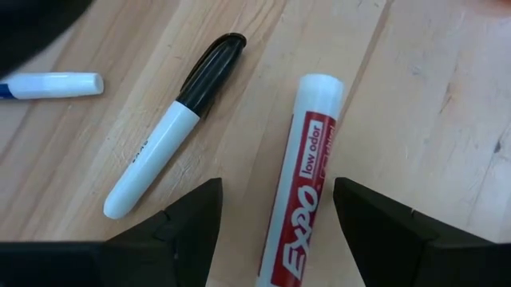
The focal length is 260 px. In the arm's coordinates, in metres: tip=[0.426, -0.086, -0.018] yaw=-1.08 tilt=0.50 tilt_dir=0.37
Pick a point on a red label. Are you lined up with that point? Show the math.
Red label: pixel (302, 191)
Going straight down, the gripper lands at: (281, 191)
Offset right in the picture ≈ 0.004 m
Offset up in the picture ≈ 0.000 m
Picture right, in the arm's axes = (cos(yaw), sin(yaw)) = (cos(-1.08), sin(-1.08)) = (0.471, -0.882)
Picture up, in the arm's axes = (-sin(yaw), cos(yaw)) = (0.882, 0.471)
Move = offset right × picture right + offset up × picture up = 0.004 × (0.471, -0.882) + 0.000 × (0.882, 0.471) = (0.002, -0.004) m
Target = tip + move = (0.426, -0.086) + (0.002, -0.004) = (0.428, -0.090) m
Length of the move = √(0.002² + (-0.004)²) = 0.004 m
Lined up (within 0.02 m)? 0.004 < 0.02, so yes
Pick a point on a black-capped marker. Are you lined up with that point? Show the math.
Black-capped marker: pixel (172, 127)
Going straight down, the gripper lands at: (281, 191)
Offset right in the picture ≈ -0.043 m
Offset up in the picture ≈ 0.024 m
Picture right, in the arm's axes = (cos(yaw), sin(yaw)) = (cos(-1.08), sin(-1.08)) = (0.471, -0.882)
Picture up, in the arm's axes = (-sin(yaw), cos(yaw)) = (0.882, 0.471)
Move = offset right × picture right + offset up × picture up = -0.043 × (0.471, -0.882) + 0.024 × (0.882, 0.471) = (0.001, 0.049) m
Target = tip + move = (0.426, -0.086) + (0.001, 0.049) = (0.427, -0.037) m
Length of the move = √(0.001² + 0.049²) = 0.049 m
Lined up (within 0.02 m)? 0.049 ≥ 0.02, so no
